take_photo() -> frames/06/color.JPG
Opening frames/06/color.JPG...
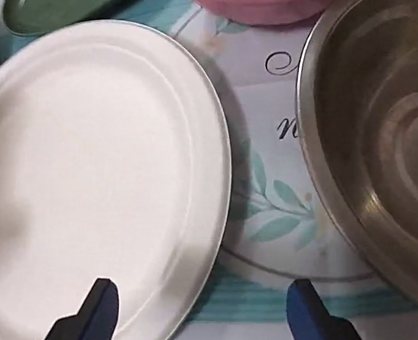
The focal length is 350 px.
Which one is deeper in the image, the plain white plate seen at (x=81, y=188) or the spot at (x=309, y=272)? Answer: plain white plate seen at (x=81, y=188)
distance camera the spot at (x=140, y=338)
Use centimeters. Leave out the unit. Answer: 13.7
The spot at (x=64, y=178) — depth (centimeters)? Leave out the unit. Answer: 19.4
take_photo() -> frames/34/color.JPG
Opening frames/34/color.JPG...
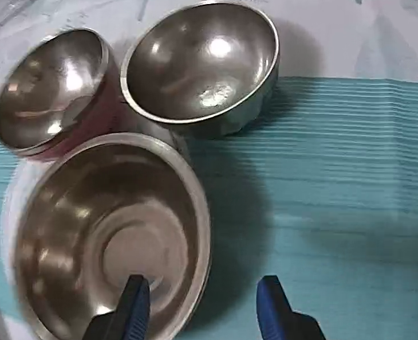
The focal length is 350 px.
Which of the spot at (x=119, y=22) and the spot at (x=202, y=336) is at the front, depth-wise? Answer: spot at (x=202, y=336)
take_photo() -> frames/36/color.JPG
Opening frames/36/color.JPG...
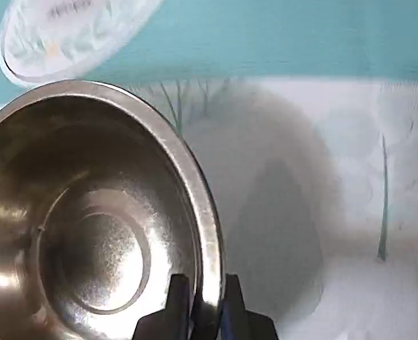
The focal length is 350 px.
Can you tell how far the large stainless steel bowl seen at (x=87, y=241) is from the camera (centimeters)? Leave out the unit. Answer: 16.9
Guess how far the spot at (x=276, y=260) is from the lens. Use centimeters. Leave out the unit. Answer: 17.8
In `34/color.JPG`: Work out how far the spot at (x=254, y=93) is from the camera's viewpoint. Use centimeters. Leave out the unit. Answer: 20.0
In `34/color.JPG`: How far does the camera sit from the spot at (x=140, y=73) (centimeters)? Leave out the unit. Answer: 24.6
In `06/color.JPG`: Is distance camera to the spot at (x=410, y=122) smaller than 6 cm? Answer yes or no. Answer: no
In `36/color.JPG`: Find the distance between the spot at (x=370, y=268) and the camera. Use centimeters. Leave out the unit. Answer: 16.2
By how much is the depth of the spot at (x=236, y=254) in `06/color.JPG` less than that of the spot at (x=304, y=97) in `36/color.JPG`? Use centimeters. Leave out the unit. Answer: 3.7
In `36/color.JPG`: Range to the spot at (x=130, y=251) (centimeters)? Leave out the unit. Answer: 16.2
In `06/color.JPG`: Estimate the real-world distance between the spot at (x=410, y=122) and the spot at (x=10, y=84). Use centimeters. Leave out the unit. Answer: 25.4
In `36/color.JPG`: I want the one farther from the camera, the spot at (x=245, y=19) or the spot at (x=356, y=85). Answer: spot at (x=245, y=19)
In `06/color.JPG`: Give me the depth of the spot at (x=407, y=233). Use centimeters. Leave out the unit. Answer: 13.7
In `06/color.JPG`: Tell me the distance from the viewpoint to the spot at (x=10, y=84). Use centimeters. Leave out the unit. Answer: 21.9
